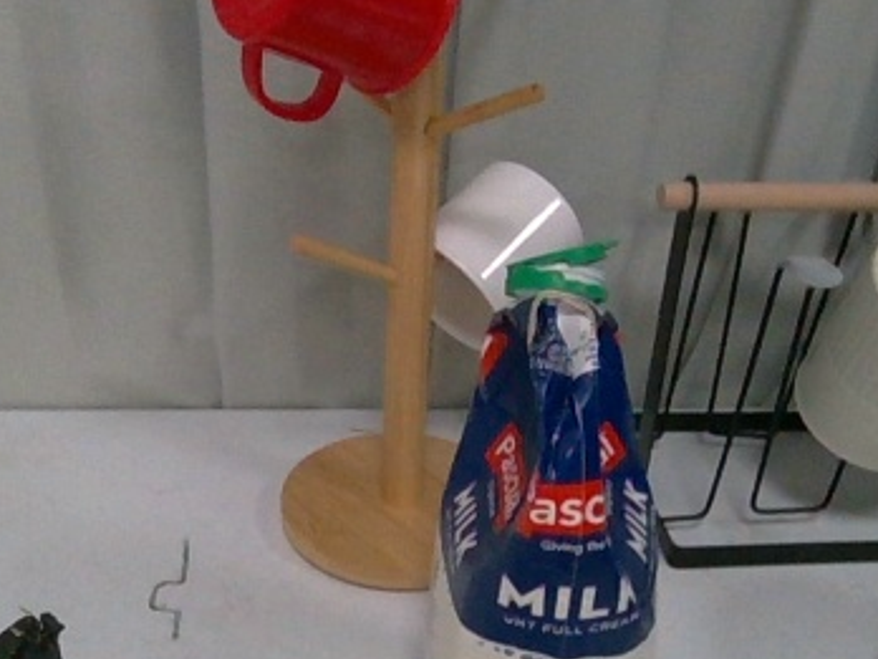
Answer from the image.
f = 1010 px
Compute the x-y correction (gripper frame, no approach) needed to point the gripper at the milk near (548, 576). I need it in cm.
Right 4.4 cm, then down 11.2 cm
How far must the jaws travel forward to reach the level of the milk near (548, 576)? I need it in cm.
14.6 cm
